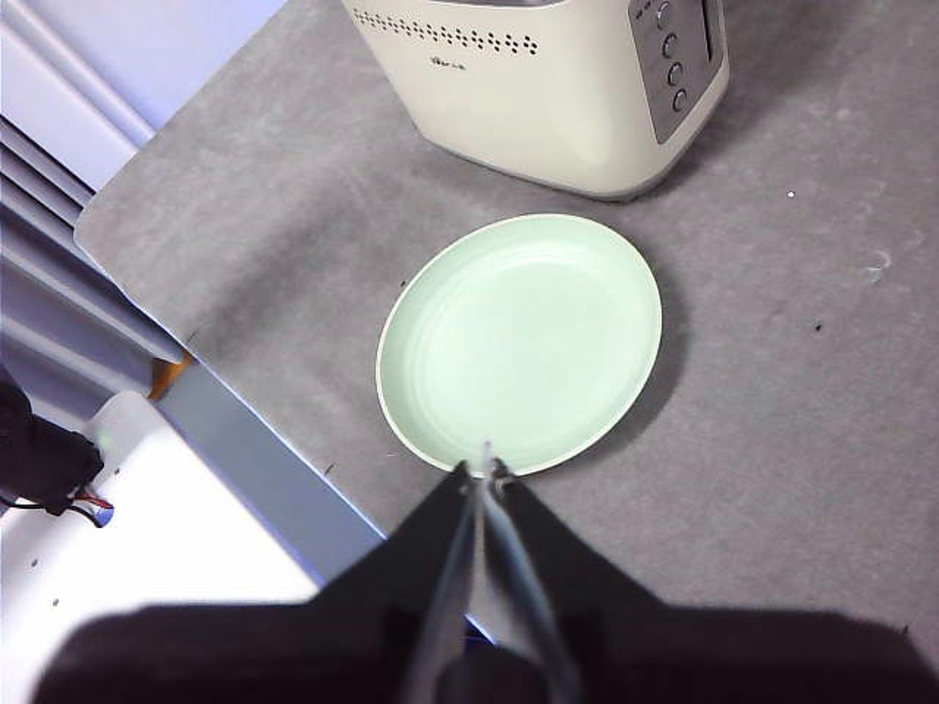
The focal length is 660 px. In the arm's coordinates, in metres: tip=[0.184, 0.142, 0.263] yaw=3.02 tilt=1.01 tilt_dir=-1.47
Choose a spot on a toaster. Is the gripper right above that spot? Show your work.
Toaster: pixel (558, 88)
Where the gripper would land: (642, 675)
Gap right in the image ≈ 0.007 m (measured in the arm's xy plane; from this camera angle, the point appears left of the landing spot)
Gap up in the image ≈ 0.300 m
Image right, in the arm's axes = (cos(yaw), sin(yaw)) = (cos(3.02), sin(3.02)) = (-0.993, 0.121)
Image up, in the arm's axes = (-sin(yaw), cos(yaw)) = (-0.121, -0.993)
Move = gap right * image right + gap up * image up = 0.007 * (-0.993, 0.121) + 0.300 * (-0.121, -0.993) = (-0.043, -0.297) m
New position = tip + move = (0.184, 0.142) + (-0.043, -0.297) = (0.141, -0.155) m
Length of the move = sqrt((-0.043)^2 + (-0.297)^2) = 0.300 m
Lined up (within 0.02 m)? 0.300 >= 0.02, so no
